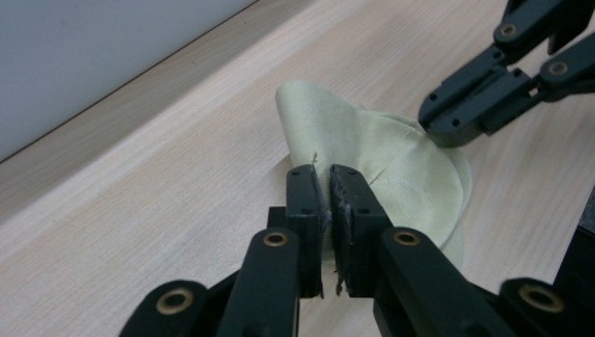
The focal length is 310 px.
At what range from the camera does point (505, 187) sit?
17.0 centimetres

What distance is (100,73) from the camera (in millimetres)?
163

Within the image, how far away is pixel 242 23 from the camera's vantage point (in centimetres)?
21.9

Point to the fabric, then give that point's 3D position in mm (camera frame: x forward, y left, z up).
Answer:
(379, 157), at (136, -37, 5)

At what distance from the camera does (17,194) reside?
14.7 centimetres

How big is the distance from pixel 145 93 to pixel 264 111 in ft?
0.238

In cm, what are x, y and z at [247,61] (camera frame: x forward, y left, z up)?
(20.2, 3.3, 7.1)

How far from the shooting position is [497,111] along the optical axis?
0.121m

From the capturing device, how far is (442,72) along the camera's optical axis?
0.210 metres

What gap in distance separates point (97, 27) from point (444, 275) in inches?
6.88

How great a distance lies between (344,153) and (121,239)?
0.110 metres

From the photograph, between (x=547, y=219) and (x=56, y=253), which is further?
(x=547, y=219)

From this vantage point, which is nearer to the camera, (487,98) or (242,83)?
(487,98)

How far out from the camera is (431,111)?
133 millimetres

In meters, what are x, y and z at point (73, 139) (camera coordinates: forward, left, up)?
(0.163, 0.121, 0.016)

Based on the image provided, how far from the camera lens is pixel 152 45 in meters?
0.177

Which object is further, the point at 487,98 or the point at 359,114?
the point at 359,114

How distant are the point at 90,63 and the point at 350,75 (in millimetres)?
149
